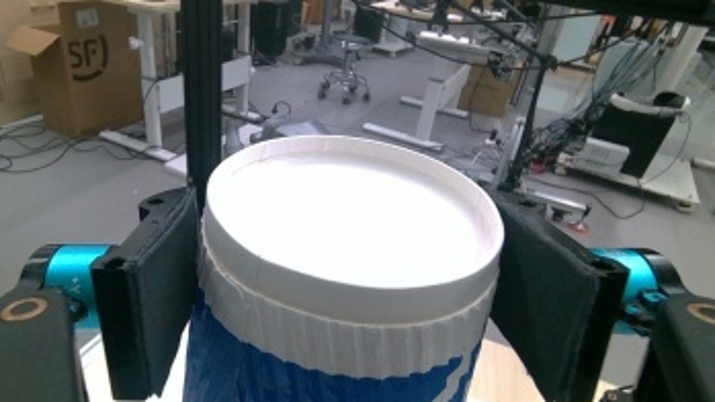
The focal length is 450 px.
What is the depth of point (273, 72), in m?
3.650
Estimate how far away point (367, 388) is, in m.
0.074
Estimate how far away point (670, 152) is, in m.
2.304
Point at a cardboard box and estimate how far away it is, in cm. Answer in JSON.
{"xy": [85, 60], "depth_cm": 211.7}
